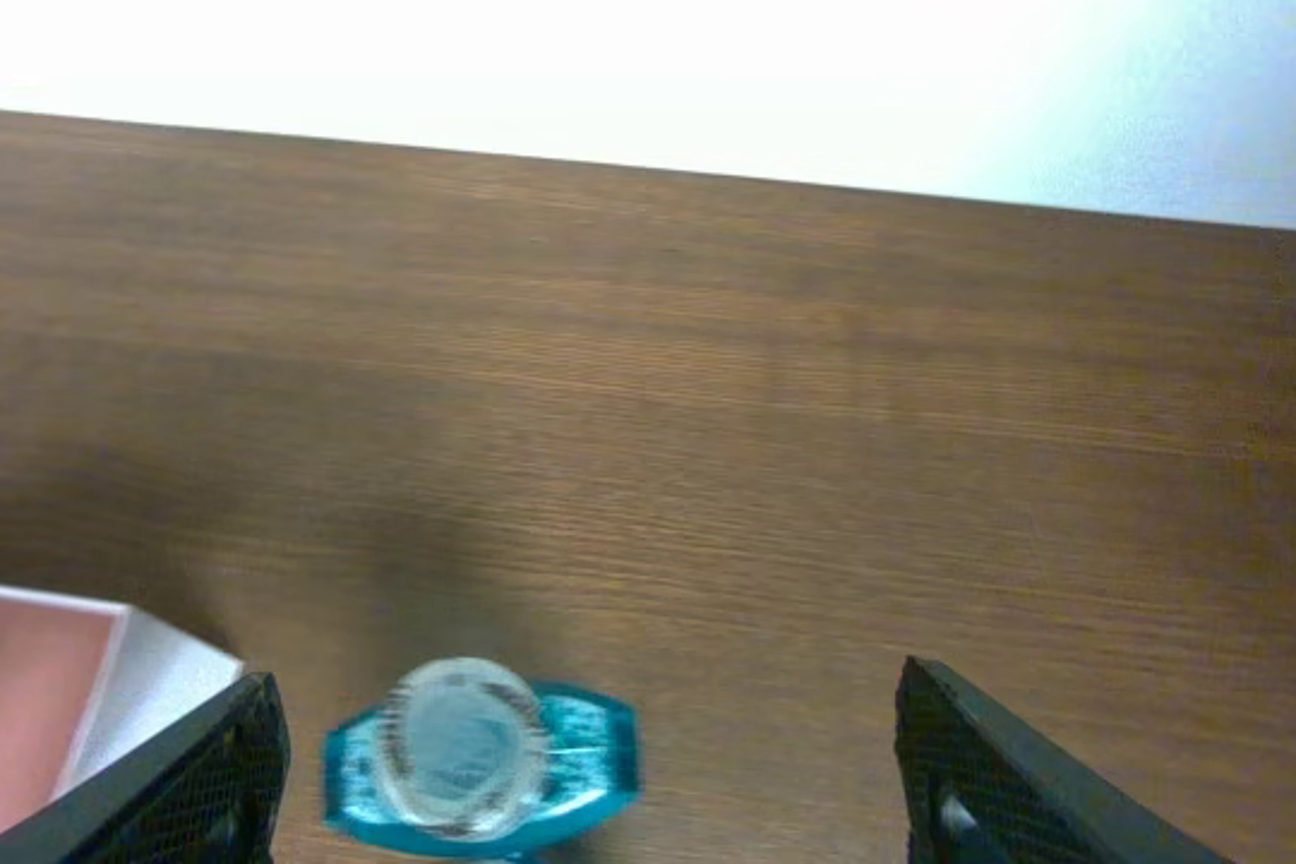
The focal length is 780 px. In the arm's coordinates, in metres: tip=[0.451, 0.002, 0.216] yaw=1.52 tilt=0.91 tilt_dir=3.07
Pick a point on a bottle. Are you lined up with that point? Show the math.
Bottle: pixel (481, 769)
Where the gripper would land if it went straight down: (552, 756)
Offset right in the picture: about -0.013 m
Offset up in the picture: about -0.003 m
Picture right, in the arm's axes = (cos(yaw), sin(yaw)) = (cos(1.52), sin(1.52)) = (0.051, 0.999)
Picture up, in the arm's axes = (-sin(yaw), cos(yaw)) = (-0.999, 0.051)
Move = offset right * picture right + offset up * picture up = -0.013 * (0.051, 0.999) + (-0.003) * (-0.999, 0.051) = (0.002, -0.013) m
Goal = tip + move = (0.451, 0.002) + (0.002, -0.013) = (0.453, -0.011) m
Length of the move = sqrt(0.002^2 + (-0.013)^2) = 0.013 m
Lined up (within 0.02 m)? 0.013 < 0.02, so yes
